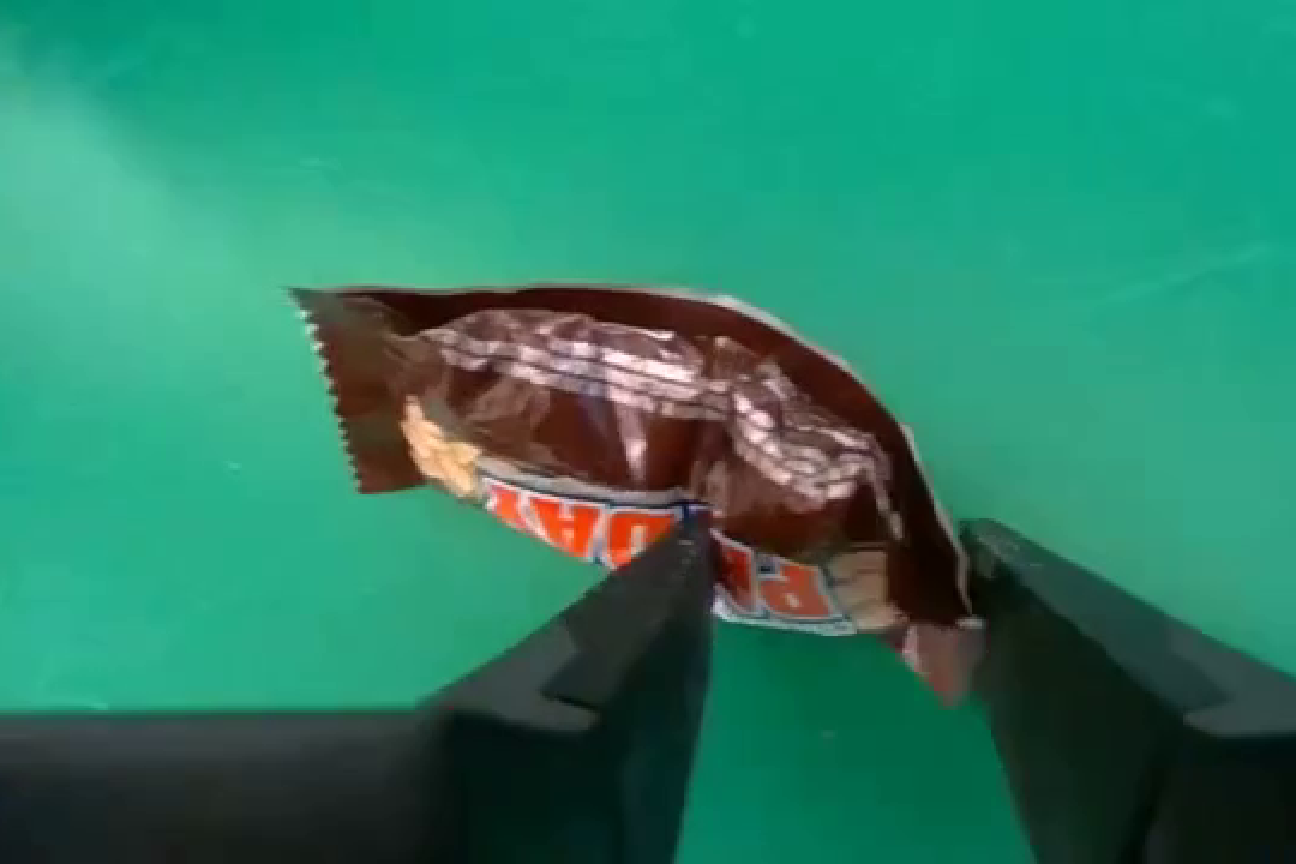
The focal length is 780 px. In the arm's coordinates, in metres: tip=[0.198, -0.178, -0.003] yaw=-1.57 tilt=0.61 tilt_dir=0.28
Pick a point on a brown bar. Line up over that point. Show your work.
Brown bar: pixel (642, 445)
Where the gripper would land: (832, 558)
Offset right in the picture ≈ -0.021 m
Offset up in the picture ≈ 0.013 m
Picture right, in the arm's axes = (cos(yaw), sin(yaw)) = (cos(-1.57), sin(-1.57)) = (0.001, -1.000)
Picture up, in the arm's axes = (-sin(yaw), cos(yaw)) = (1.000, 0.001)
Move = offset right × picture right + offset up × picture up = -0.021 × (0.001, -1.000) + 0.013 × (1.000, 0.001) = (0.013, 0.021) m
New position = tip + move = (0.198, -0.178) + (0.013, 0.021) = (0.211, -0.157) m
Distance to move = √(0.013² + 0.021²) = 0.025 m
Lined up to begin with (within 0.02 m)? 0.025 ≥ 0.02, so no
